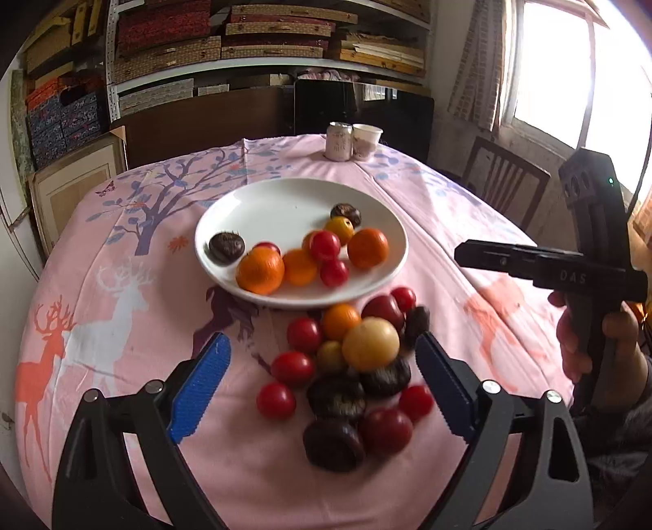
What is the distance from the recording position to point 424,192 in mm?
458

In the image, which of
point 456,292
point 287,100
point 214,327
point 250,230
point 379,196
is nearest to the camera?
point 214,327

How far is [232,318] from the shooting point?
0.752ft

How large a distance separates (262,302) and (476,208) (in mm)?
461

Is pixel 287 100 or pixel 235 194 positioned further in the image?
pixel 287 100

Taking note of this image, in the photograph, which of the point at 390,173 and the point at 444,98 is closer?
the point at 390,173

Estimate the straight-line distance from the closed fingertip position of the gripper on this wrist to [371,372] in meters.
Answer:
0.07

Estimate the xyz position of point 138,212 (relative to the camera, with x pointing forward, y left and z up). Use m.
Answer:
(0.356, 0.333, 0.101)

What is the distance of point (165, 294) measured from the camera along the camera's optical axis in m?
0.24

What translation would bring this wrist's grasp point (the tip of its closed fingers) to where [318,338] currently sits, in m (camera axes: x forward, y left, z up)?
(0.069, 0.003, -0.022)

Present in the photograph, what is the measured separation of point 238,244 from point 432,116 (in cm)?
168.2

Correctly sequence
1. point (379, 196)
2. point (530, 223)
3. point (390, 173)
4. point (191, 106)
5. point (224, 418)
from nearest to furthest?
point (224, 418) < point (379, 196) < point (390, 173) < point (530, 223) < point (191, 106)

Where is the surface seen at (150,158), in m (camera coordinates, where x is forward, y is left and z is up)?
(0.916, 0.830, 0.530)

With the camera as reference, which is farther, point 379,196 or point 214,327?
point 379,196

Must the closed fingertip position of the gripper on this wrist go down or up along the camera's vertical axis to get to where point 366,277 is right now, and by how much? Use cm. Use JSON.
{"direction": "up", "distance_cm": 2.5}

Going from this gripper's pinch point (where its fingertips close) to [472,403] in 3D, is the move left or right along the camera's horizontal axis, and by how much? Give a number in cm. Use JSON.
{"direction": "right", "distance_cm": 4.9}

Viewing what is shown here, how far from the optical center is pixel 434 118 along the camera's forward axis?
4.602 feet

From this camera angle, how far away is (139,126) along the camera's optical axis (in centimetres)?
80.3

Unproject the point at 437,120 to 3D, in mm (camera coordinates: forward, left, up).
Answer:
(1388, -797, 1025)

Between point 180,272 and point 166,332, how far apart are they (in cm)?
8.5

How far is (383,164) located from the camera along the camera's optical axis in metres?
0.56

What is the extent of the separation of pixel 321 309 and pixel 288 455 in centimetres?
13.4

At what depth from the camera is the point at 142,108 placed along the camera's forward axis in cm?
78.3

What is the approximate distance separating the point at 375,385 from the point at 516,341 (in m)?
0.18

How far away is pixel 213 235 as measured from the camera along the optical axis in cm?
28.3

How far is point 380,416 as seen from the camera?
5.68 inches

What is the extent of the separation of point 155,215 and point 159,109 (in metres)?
0.94
